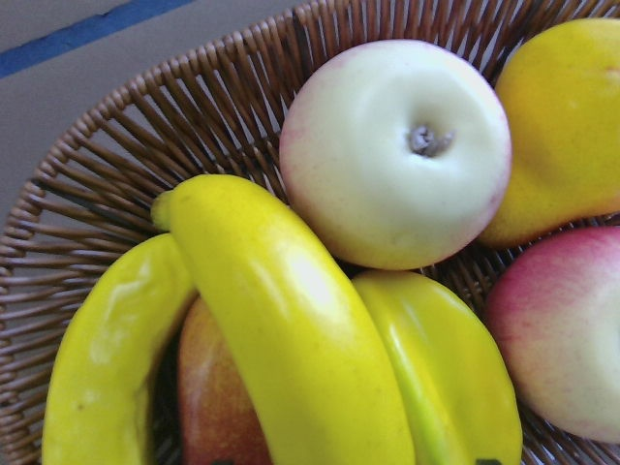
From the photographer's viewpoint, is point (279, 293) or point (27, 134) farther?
point (27, 134)

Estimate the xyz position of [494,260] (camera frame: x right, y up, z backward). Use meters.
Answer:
(0.086, -0.014, -0.209)

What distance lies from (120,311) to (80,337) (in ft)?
0.05

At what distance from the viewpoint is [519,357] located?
0.17 meters

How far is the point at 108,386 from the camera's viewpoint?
15.0 centimetres

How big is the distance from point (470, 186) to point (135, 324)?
0.12 m

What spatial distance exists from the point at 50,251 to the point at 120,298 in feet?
0.11

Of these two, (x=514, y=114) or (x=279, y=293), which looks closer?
(x=279, y=293)

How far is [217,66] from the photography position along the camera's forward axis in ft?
0.53

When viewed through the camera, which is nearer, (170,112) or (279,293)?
(279,293)

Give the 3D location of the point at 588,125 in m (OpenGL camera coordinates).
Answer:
(0.089, 0.034, -0.144)

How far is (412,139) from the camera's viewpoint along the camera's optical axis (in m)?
0.13

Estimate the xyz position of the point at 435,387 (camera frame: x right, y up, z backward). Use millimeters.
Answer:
(40, -50, -144)

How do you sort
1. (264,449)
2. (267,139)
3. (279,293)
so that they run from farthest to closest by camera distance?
1. (267,139)
2. (264,449)
3. (279,293)

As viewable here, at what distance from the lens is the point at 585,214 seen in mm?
168

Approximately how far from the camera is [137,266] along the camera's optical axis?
163 mm

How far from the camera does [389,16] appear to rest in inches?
6.76

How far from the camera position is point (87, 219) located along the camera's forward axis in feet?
0.56

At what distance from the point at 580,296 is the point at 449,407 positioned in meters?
0.06

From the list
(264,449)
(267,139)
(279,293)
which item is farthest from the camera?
(267,139)

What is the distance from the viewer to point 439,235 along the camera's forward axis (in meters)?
0.14

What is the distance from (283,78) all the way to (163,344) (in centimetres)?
11.1

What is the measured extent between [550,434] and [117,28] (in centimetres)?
26.9
